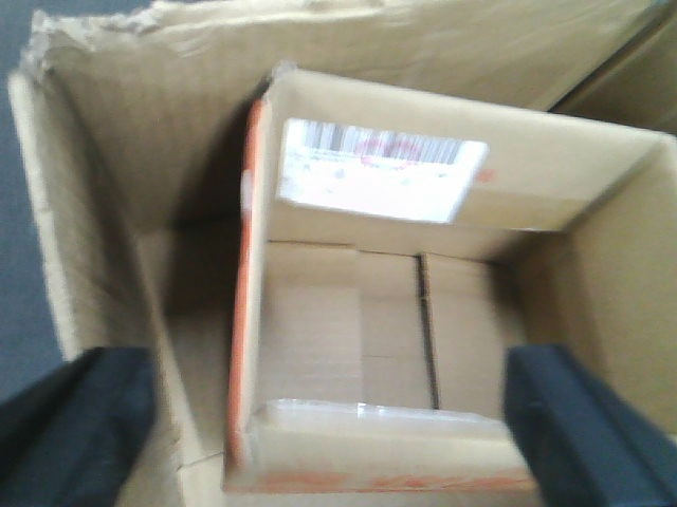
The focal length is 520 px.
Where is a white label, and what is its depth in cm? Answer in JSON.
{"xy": [355, 169], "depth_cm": 25.1}
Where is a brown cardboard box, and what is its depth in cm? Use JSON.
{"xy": [128, 102], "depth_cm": 20.1}
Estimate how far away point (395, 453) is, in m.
0.169
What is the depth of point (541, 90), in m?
0.283
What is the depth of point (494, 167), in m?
0.258
